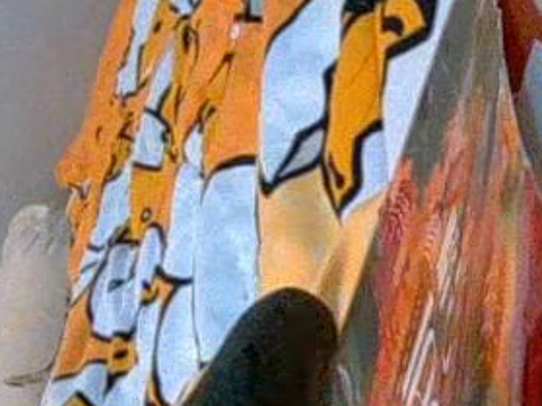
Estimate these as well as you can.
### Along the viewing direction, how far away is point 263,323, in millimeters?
96 millimeters

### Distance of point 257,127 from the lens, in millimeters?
405 millimeters

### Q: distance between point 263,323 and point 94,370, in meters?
0.642 meters

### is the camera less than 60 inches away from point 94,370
Yep

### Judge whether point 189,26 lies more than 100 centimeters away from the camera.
Nope

